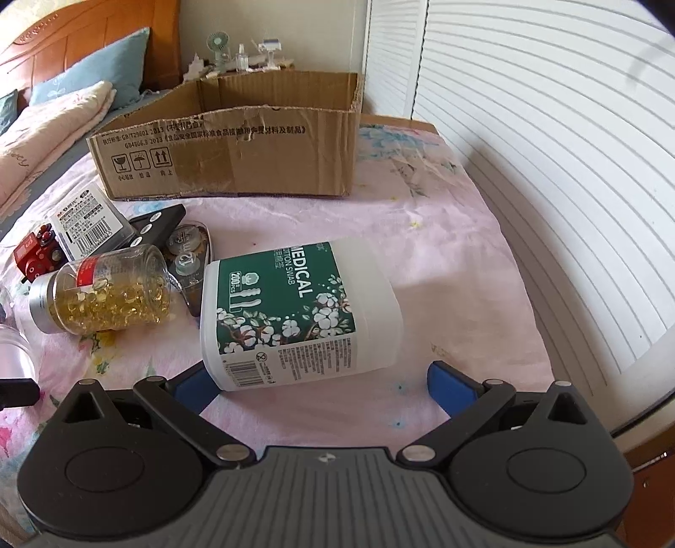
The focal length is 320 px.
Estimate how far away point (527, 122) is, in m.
0.316
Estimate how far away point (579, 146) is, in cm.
23.8
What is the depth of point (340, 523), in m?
0.039
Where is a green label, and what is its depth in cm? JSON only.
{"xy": [277, 297], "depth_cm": 12.9}
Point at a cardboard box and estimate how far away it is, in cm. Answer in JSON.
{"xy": [279, 132], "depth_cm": 20.9}
